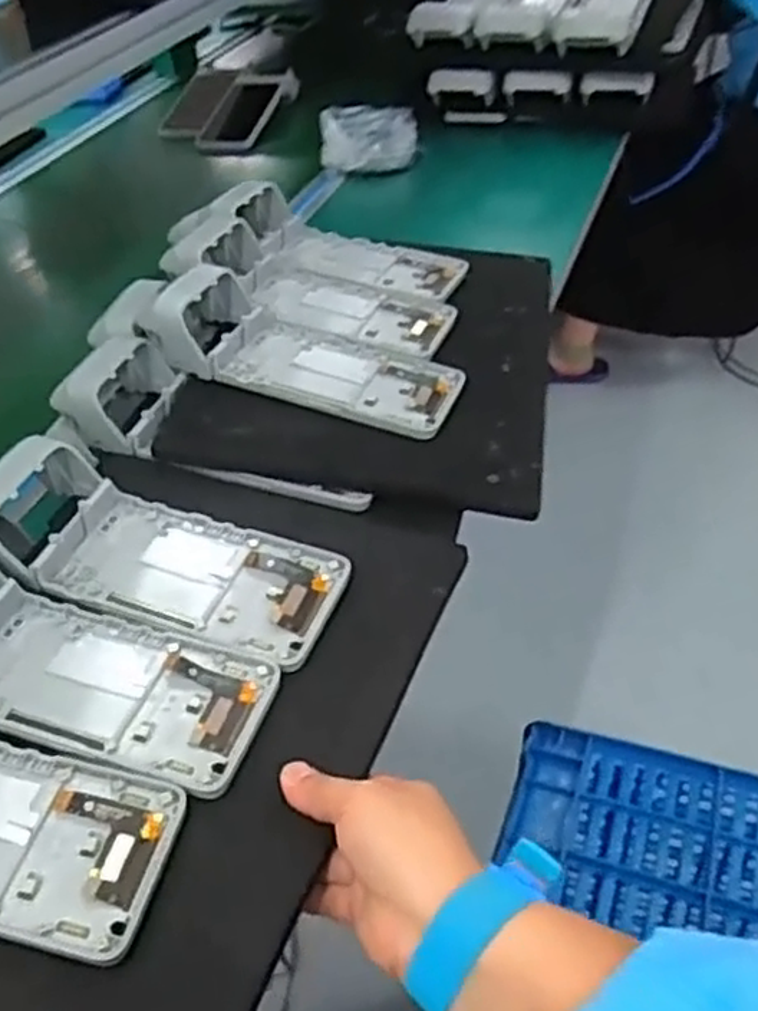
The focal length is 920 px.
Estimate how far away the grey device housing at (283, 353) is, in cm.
65.7
